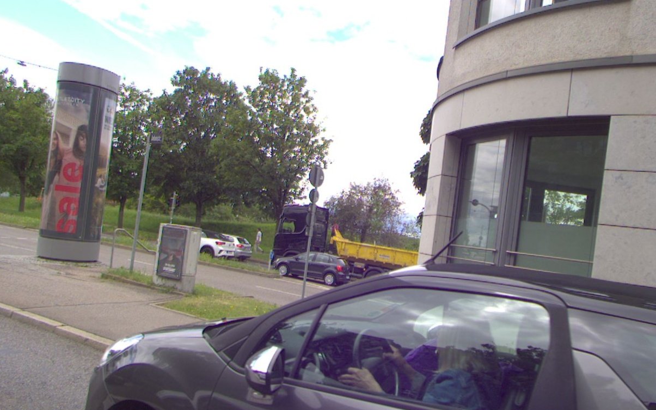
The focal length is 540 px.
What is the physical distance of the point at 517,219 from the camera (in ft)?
18.8

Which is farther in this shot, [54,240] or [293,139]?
[293,139]

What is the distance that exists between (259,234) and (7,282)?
35.3m

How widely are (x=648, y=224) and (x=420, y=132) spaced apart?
30.1ft

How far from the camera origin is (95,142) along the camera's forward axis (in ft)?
46.1

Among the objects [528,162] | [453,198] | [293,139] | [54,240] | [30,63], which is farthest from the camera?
[30,63]

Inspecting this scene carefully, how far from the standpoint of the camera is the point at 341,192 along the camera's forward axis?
40.4 meters

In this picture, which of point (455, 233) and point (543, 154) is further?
point (543, 154)

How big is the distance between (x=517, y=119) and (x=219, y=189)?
37481 millimetres

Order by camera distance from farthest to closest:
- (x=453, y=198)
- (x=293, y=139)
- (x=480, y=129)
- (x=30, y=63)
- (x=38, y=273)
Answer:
(x=30, y=63) > (x=293, y=139) > (x=38, y=273) > (x=453, y=198) > (x=480, y=129)

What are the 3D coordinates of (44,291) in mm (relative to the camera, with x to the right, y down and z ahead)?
(-4403, 1304, 8559)

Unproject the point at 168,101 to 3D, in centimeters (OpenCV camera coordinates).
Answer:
(-1201, -753, 4185)

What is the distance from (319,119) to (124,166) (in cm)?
1366

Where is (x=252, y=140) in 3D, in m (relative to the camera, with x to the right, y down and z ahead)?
(-4.46, -3.69, 32.67)

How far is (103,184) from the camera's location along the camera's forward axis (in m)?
14.4

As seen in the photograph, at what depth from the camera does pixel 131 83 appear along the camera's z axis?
39409mm

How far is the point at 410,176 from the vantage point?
12.7m

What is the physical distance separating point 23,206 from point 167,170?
13.6m

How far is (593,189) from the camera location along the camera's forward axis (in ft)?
32.8

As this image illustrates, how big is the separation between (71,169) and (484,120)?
1127 cm

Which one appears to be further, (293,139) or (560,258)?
(293,139)

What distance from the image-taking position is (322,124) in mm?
33466

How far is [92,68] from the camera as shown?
14.0m
